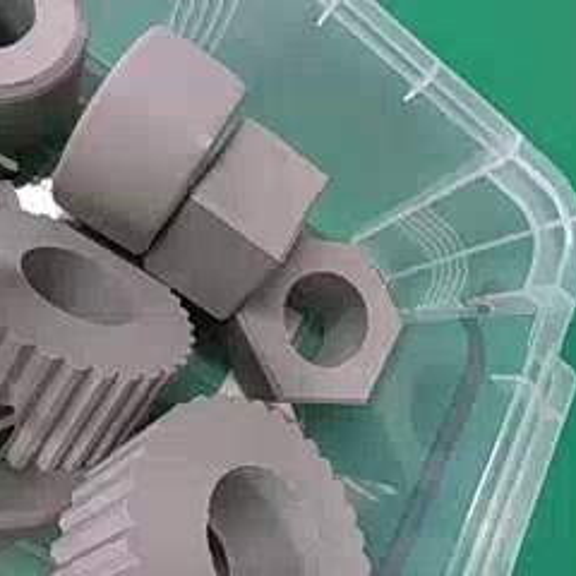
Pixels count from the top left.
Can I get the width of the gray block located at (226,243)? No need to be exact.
2 inches
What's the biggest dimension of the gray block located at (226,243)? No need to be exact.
3 inches
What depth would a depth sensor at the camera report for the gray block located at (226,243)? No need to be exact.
9 inches
